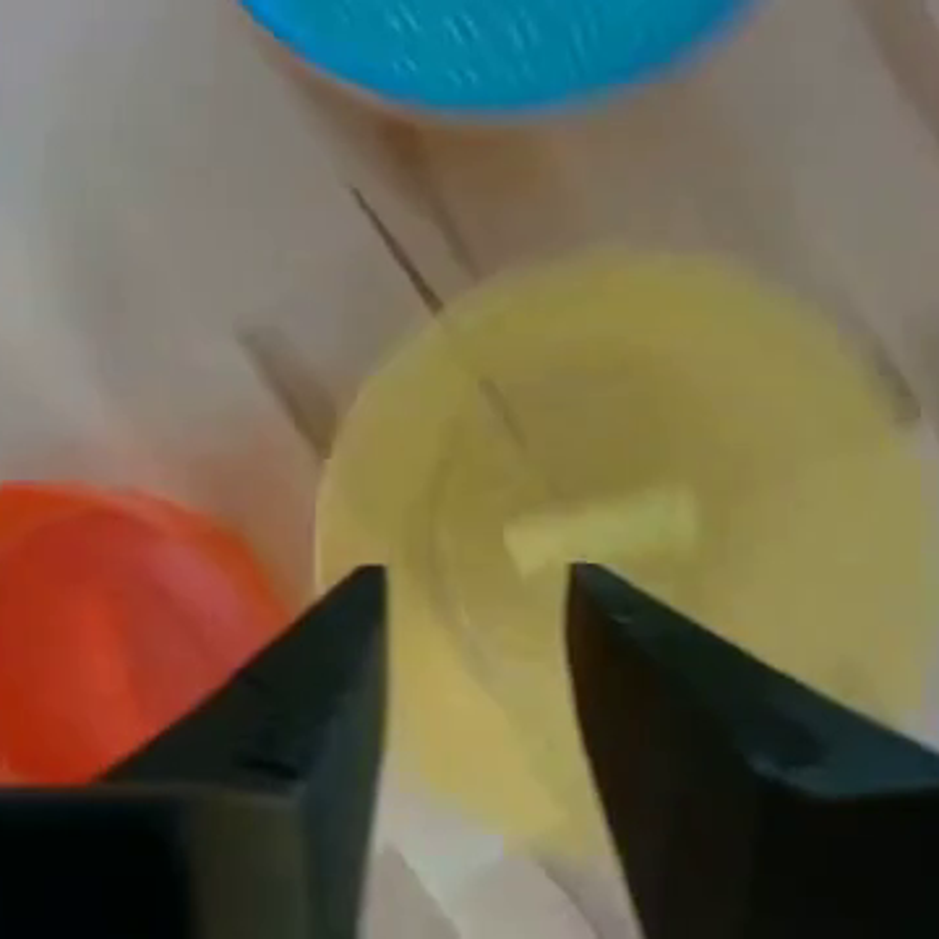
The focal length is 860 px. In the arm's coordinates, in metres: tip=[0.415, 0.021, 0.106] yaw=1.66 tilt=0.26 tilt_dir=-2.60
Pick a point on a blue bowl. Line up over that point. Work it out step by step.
Blue bowl: pixel (486, 61)
Going straight down, the gripper lands at: (504, 495)
Offset right in the image ≈ -0.004 m
Offset up in the image ≈ 0.083 m
Image right, in the arm's axes = (cos(yaw), sin(yaw)) = (cos(1.66), sin(1.66)) = (-0.089, 0.996)
Image up, in the arm's axes = (-sin(yaw), cos(yaw)) = (-0.996, -0.089)
Move = offset right · image right + offset up · image up = -0.004 · (-0.089, 0.996) + 0.083 · (-0.996, -0.089) = (-0.082, -0.011) m
Target = tip + move = (0.415, 0.021) + (-0.082, -0.011) = (0.333, 0.010) m
Distance to move = √((-0.082)² + (-0.011)²) = 0.083 m
Lined up to begin with (within 0.02 m)? 0.083 ≥ 0.02, so no
